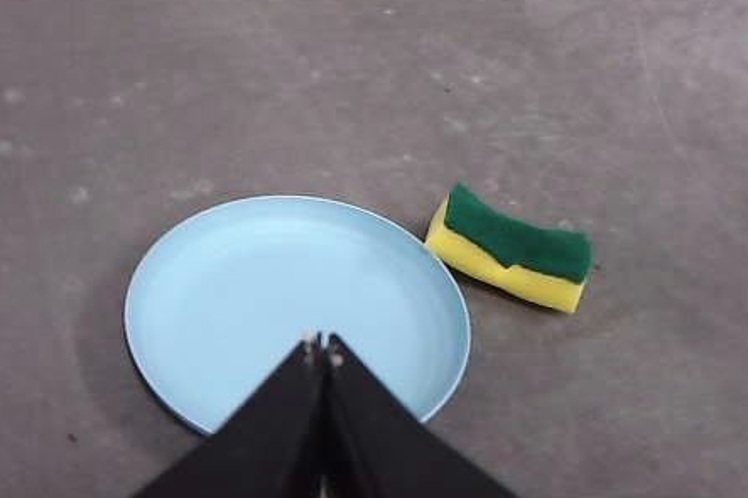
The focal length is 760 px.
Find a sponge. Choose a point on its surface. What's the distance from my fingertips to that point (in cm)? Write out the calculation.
Where the fingertips would meet: at (321, 360), depth ≈ 13.3 cm
Sponge: at (532, 262), depth ≈ 48.0 cm
Ahead = object depth − fingertip depth = 48.0 − 13.3 = 34.7 cm
Right of the fingertips ≈ 13.2 cm
Down from the fingertips ≈ 0.9 cm
Straight-line distance = √(ahead² + right² + down²) = √(34.7² + 13.2² + 0.9²) = 37.1 cm
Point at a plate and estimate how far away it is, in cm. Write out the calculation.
Location: (254, 272)
Edges: (125, 321), (464, 300)
Size in the image = √((464 − 125)² + (321 − 300)²) = 340 px
Actual size ≈ 20.2 cm
Distance = focal length × actual size / size in the image = 760 × 20.2 / 340 = 45.2 cm
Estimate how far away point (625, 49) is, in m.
0.814
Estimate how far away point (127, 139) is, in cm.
59.8
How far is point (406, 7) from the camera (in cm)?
83.6
